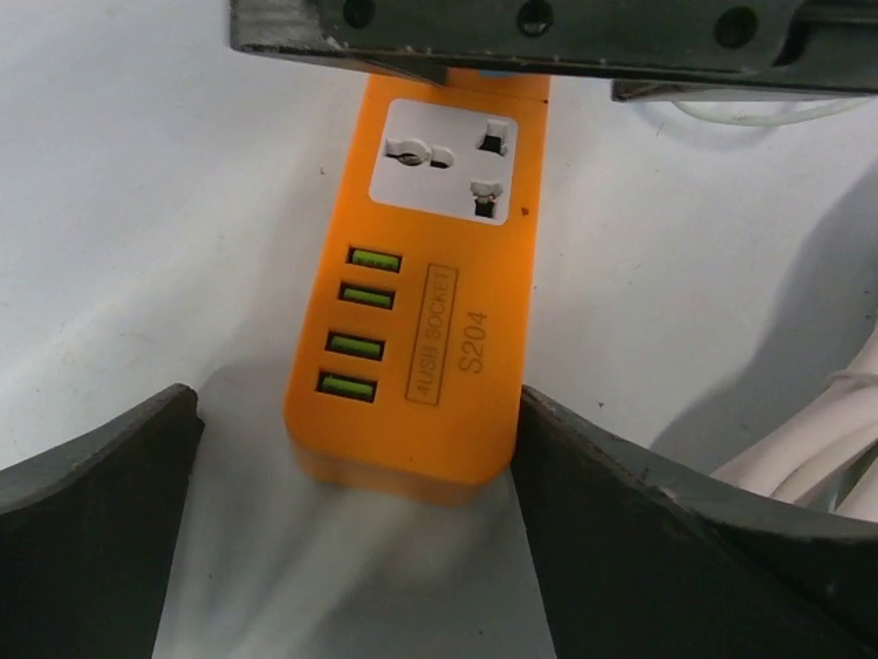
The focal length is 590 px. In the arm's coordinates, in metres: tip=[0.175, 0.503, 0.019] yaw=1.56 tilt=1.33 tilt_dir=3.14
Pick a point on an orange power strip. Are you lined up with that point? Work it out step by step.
Orange power strip: pixel (401, 404)
Going straight down, the gripper lands at: (349, 399)
Gap right in the image ≈ 0.012 m
Gap up in the image ≈ -0.010 m
Image right, in the arm's axes = (cos(yaw), sin(yaw)) = (cos(1.56), sin(1.56)) = (0.011, 1.000)
Image up, in the arm's axes = (-sin(yaw), cos(yaw)) = (-1.000, 0.011)
Move = gap right · image right + gap up · image up = 0.012 · (0.011, 1.000) + (-0.010) · (-1.000, 0.011) = (0.010, 0.012) m
Target = tip + move = (0.175, 0.503) + (0.010, 0.012) = (0.185, 0.515) m
Length of the move = √(0.010² + 0.012²) = 0.016 m
Lined up (within 0.02 m)? 0.016 < 0.02, so yes
